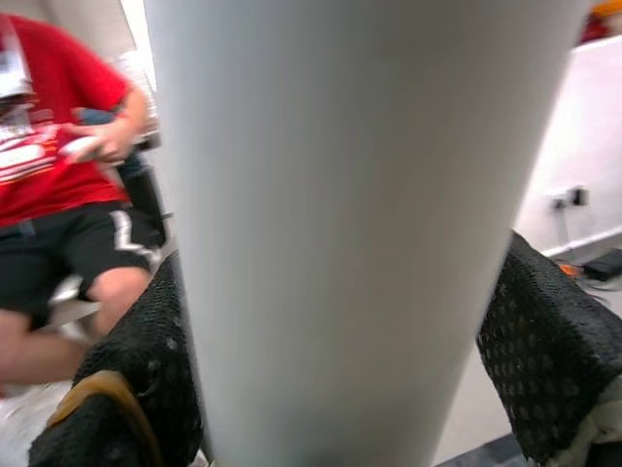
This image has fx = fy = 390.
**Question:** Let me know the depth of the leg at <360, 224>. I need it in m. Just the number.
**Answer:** 0.042

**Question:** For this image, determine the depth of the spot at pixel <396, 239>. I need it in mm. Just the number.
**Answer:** 42

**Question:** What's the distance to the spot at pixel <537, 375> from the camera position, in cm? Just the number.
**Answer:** 6.2

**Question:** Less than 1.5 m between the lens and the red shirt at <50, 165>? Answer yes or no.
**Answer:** yes

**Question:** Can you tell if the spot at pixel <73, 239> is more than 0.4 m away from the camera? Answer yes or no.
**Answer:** yes

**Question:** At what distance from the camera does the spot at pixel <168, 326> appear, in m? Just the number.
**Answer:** 0.061

